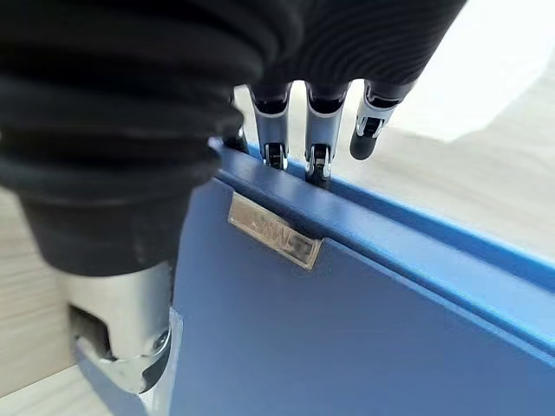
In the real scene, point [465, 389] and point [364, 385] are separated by 3 cm, point to point.
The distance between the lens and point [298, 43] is 6 cm.
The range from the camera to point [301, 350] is 11 cm.
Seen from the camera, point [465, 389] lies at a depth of 8 cm.
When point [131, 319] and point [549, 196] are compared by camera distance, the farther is point [549, 196].
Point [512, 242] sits 17 cm from the camera.
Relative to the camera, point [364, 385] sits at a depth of 10 cm.
